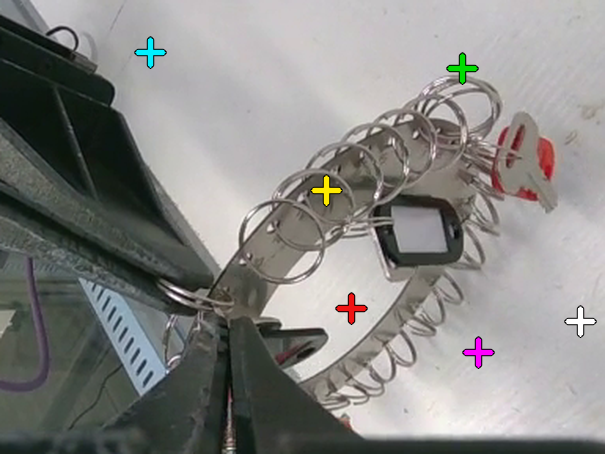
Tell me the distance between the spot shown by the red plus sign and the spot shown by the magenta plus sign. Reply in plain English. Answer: I get 2.9 inches.
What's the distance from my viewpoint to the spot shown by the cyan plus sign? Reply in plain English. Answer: Looks like 18.4 inches.
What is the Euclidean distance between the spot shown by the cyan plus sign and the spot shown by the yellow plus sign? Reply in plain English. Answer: Estimated: 13.4 inches.
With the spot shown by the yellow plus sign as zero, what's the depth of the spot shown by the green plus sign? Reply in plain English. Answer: Close to 5.6 inches.
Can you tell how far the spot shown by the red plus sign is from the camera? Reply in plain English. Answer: Depth: 13.5 inches.
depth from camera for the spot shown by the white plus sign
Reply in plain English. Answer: That's 10.8 inches.
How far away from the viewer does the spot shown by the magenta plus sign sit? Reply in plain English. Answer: Around 11.7 inches.
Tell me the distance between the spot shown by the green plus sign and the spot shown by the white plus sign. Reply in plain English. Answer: 5.2 inches
